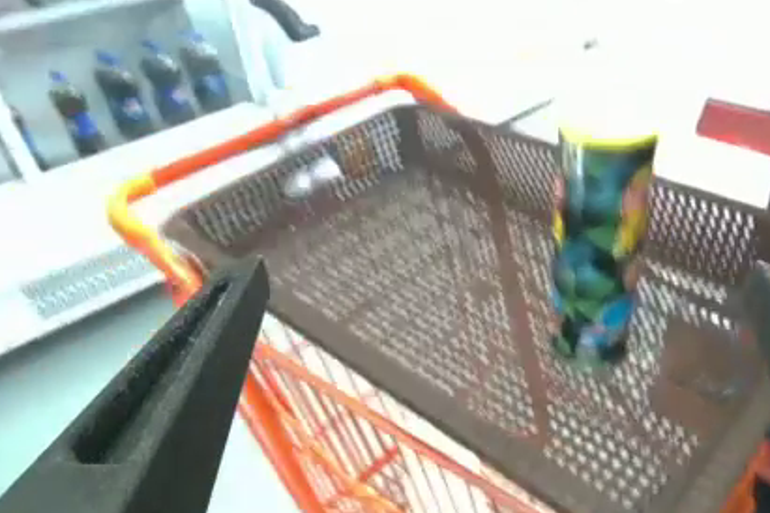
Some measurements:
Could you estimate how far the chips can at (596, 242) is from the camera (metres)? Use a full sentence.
The chips can at (596, 242) is at a depth of 0.431m.
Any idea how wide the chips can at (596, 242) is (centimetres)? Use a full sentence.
The span of the chips can at (596, 242) from edge to edge is 5.6cm.
